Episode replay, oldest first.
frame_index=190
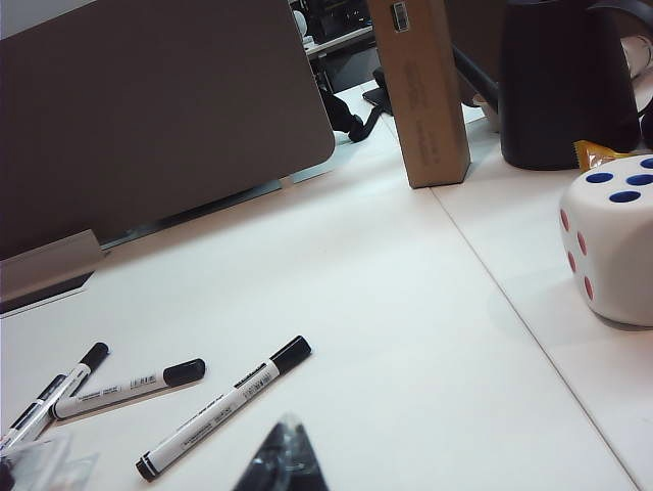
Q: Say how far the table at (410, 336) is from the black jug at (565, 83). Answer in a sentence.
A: A straight line from the table at (410, 336) to the black jug at (565, 83) would be 0.326 m long.
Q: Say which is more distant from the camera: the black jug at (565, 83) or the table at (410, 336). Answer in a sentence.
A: In this photo, of the black jug at (565, 83) and the table at (410, 336), the more distant one is the black jug.
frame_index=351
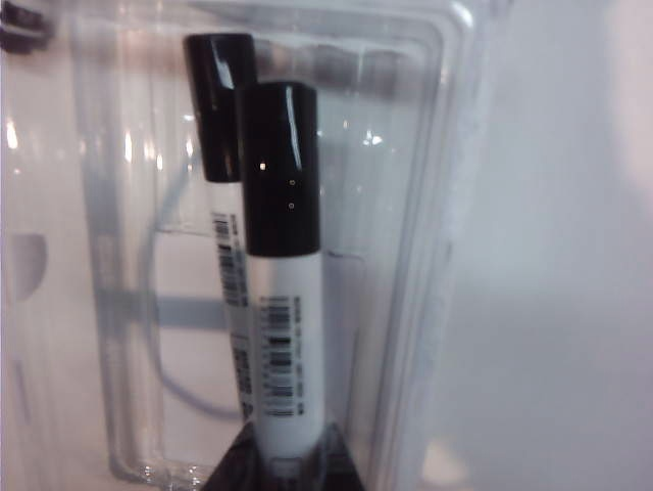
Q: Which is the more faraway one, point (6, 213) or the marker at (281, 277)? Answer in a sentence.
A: In this photo, of point (6, 213) and the marker at (281, 277), the more distant one is point (6, 213).
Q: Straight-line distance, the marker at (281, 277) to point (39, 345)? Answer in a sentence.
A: A straight line from the marker at (281, 277) to point (39, 345) would be 0.118 m long.
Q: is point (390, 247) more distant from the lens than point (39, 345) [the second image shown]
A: no
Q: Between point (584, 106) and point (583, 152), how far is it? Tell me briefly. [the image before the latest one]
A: Straight-line distance, point (583, 152) to point (584, 106): 0.048 m.
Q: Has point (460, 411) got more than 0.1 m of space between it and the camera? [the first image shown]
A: yes
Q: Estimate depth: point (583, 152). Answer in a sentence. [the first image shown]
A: Point (583, 152) sits 0.488 m from the camera.
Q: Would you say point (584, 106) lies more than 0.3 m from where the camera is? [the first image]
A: yes
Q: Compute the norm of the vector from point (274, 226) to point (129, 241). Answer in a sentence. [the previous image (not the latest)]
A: From point (274, 226) to point (129, 241) it is 0.321 m.
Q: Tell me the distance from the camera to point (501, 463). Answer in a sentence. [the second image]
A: The depth of point (501, 463) is 0.139 m.
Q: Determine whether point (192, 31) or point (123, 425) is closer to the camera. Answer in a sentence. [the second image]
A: Point (192, 31) and point (123, 425) differ in depth, and the closer of them is point (192, 31).
